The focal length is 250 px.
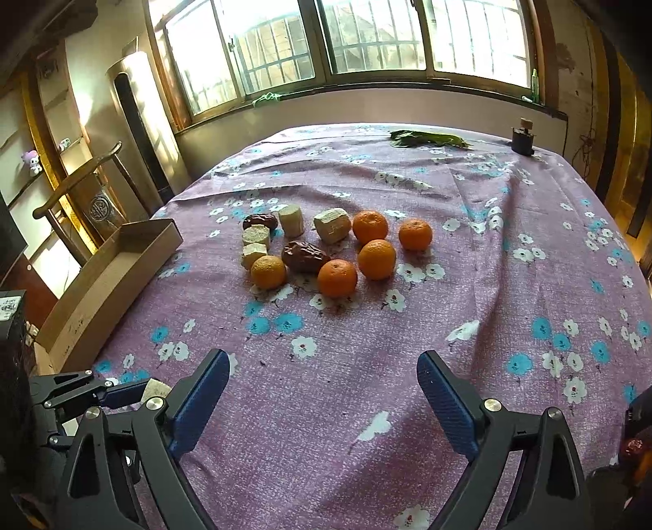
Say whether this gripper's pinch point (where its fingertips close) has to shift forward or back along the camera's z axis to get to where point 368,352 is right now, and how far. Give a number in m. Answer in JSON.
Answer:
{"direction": "forward", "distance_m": 0.042}

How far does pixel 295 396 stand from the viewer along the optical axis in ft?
0.524

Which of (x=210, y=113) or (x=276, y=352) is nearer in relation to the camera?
(x=276, y=352)

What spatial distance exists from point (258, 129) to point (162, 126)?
833 millimetres

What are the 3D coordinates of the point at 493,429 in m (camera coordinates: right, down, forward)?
(0.053, 0.046, 0.053)

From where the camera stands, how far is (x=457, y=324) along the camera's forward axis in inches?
6.22

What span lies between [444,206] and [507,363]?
202 mm

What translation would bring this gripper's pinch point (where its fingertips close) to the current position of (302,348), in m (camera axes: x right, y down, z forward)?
(-0.016, 0.014, 0.057)

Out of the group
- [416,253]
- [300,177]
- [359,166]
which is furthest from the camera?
[300,177]

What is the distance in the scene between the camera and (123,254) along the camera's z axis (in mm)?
353

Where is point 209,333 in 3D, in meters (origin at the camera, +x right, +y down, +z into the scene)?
(-0.104, 0.048, 0.211)

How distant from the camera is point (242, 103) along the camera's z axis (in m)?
1.396

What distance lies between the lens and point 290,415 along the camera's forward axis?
0.151 m

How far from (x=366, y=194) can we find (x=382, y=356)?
23.2 centimetres

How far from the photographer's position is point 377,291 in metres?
0.208

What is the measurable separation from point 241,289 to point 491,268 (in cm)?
23.3

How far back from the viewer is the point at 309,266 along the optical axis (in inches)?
8.93

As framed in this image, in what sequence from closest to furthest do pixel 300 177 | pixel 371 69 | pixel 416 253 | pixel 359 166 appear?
pixel 416 253 → pixel 359 166 → pixel 300 177 → pixel 371 69

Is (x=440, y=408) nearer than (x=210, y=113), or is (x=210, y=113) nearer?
(x=440, y=408)

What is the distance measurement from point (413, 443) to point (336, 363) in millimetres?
81

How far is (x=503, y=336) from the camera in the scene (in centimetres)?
15.5

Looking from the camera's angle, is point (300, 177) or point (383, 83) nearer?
point (300, 177)

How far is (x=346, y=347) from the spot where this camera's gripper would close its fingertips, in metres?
0.053

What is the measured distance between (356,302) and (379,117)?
128.9 centimetres

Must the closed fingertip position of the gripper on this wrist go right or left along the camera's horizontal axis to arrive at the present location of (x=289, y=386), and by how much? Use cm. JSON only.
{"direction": "left", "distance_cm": 2.5}

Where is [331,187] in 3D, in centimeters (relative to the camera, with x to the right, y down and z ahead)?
(1.3, -13.6, 34.5)

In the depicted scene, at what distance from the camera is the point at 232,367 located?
18.0 cm
